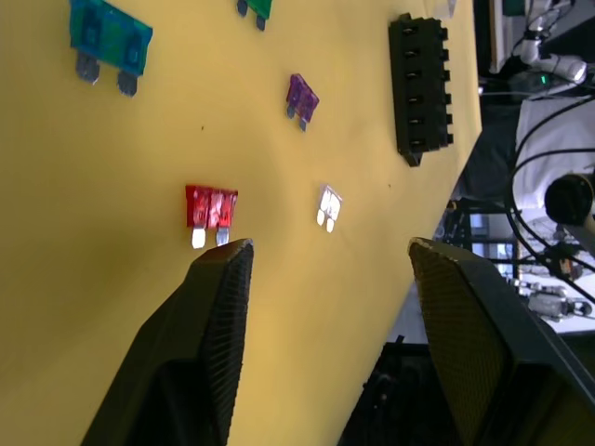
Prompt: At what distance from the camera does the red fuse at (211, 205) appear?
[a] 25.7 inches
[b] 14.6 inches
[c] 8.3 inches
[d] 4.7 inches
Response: d

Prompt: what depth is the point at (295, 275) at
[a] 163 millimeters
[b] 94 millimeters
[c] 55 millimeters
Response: a

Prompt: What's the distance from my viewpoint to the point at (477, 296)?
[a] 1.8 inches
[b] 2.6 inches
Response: b

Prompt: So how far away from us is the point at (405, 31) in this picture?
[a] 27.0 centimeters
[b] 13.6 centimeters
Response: a

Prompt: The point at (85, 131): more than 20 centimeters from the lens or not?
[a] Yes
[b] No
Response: b

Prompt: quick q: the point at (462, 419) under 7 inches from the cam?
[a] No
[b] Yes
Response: b

